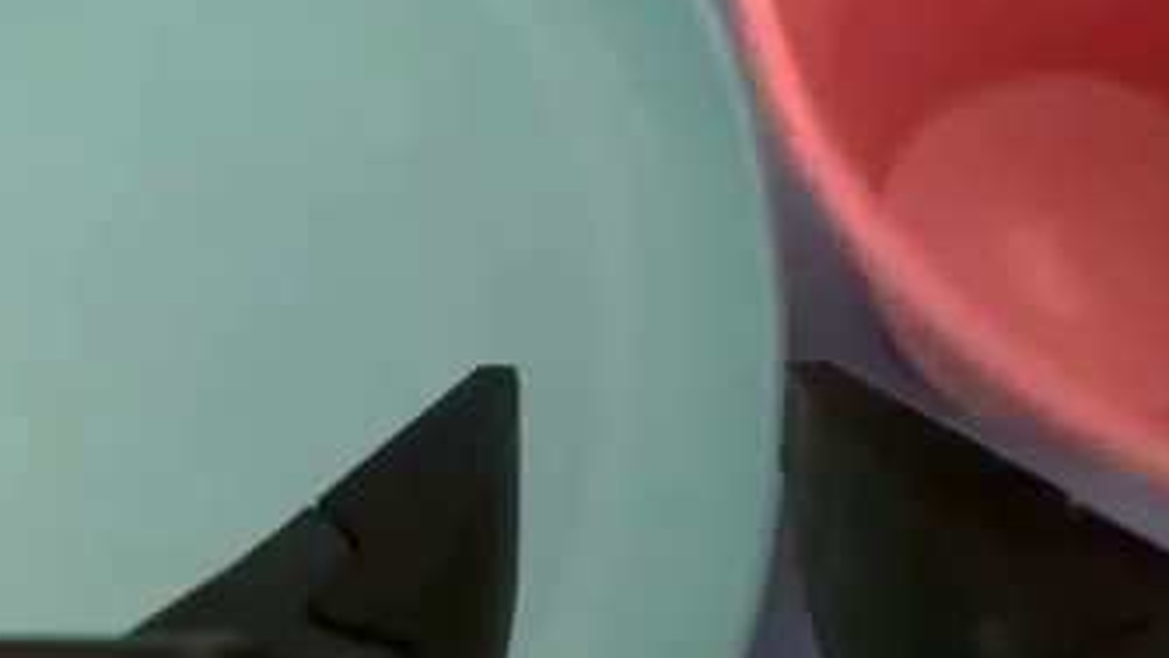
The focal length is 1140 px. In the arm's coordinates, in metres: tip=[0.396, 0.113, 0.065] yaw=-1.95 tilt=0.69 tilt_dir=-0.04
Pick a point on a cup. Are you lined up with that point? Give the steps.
Cup: pixel (1163, 71)
Spot straight below the gripper: (707, 444)
Gap right in the image ≈ 0.064 m
Gap up in the image ≈ 0.049 m
Image right, in the arm's axes = (cos(yaw), sin(yaw)) = (cos(-1.95), sin(-1.95)) = (-0.370, -0.929)
Image up, in the arm's axes = (-sin(yaw), cos(yaw)) = (0.929, -0.370)
Move = gap right × image right + gap up × image up = 0.064 × (-0.370, -0.929) + 0.049 × (0.929, -0.370) = (0.022, -0.078) m
Target = tip + move = (0.396, 0.113) + (0.022, -0.078) = (0.418, 0.035) m
Length of the move = √(0.022² + (-0.078)²) = 0.081 m
Lined up (within 0.02 m)? 0.081 ≥ 0.02, so no
